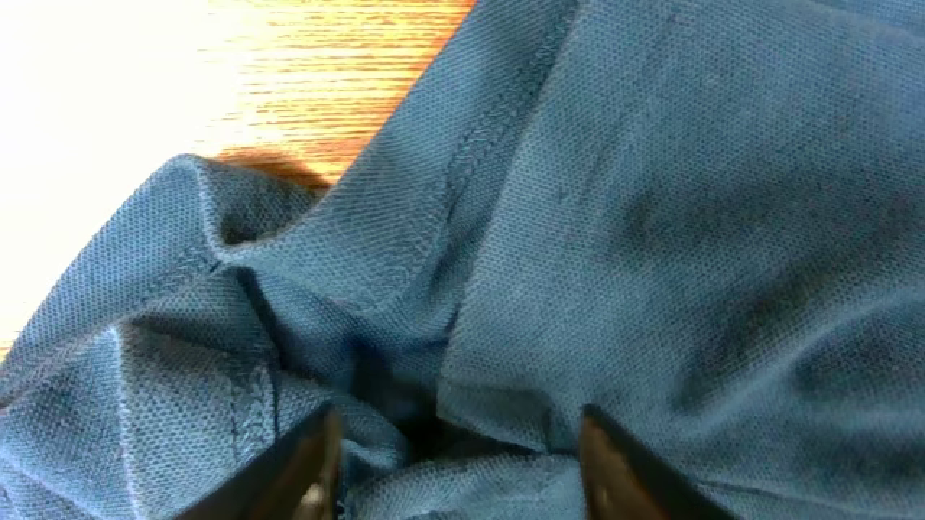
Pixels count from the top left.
| the blue cloth near (612,233) axial distance ahead of gripper | 1 inch |
| required lateral move for the blue cloth near (612,233) | right |
